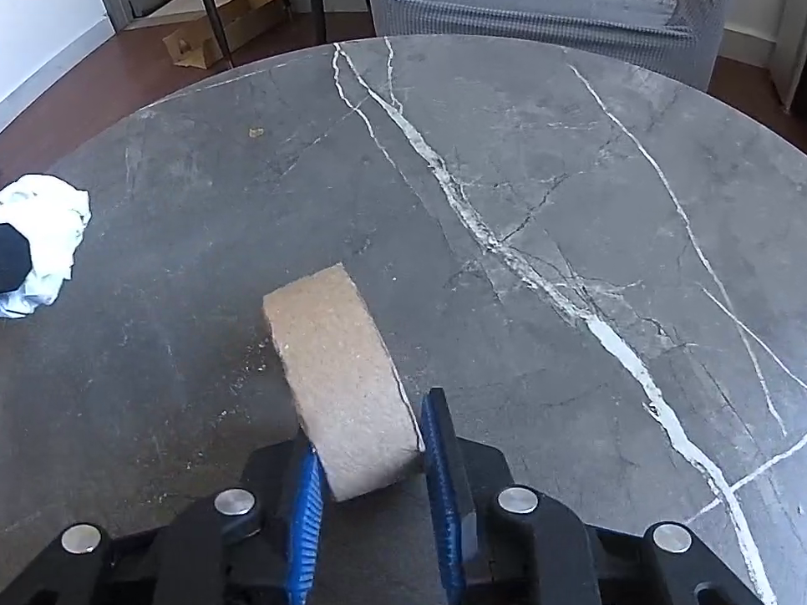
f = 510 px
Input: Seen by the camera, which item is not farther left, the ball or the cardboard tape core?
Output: The cardboard tape core.
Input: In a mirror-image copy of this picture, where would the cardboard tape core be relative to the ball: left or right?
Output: Left.
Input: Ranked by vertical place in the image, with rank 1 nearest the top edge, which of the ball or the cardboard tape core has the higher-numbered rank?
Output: The cardboard tape core.
